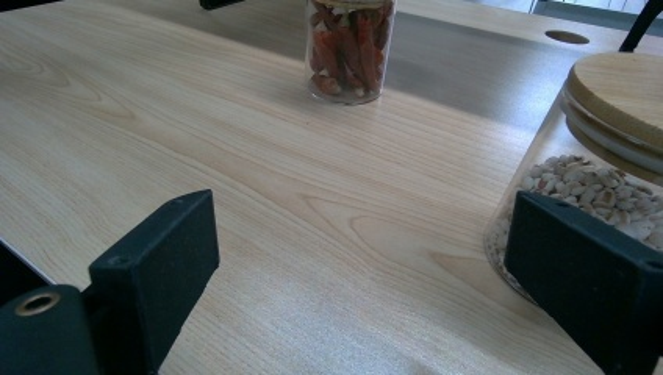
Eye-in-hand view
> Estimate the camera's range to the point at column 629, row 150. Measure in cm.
7.4cm
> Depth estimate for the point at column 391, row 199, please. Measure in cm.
14.6cm
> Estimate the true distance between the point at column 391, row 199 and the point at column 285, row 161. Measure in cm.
5.3cm
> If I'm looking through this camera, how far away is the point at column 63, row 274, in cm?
10.9cm
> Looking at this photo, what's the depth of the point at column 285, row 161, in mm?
163mm
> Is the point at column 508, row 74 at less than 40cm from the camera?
yes
